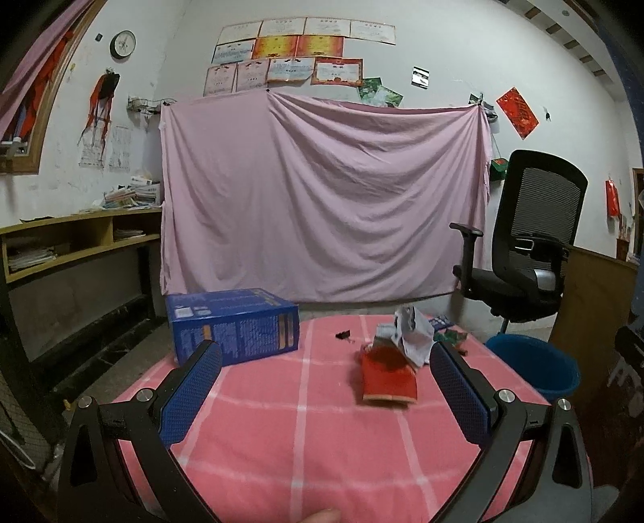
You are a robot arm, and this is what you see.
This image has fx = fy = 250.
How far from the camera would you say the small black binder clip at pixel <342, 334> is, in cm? Its depth is about 41.9 cm.
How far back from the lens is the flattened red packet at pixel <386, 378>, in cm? Maybe 25.5 cm.
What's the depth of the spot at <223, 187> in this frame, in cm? Around 113.4 cm.
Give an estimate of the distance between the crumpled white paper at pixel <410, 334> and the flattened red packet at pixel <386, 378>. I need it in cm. Somewhere around 5.8 cm.
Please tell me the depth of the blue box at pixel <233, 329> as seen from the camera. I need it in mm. 299 mm from the camera.
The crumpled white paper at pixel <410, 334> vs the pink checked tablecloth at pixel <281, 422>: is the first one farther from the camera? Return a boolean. True
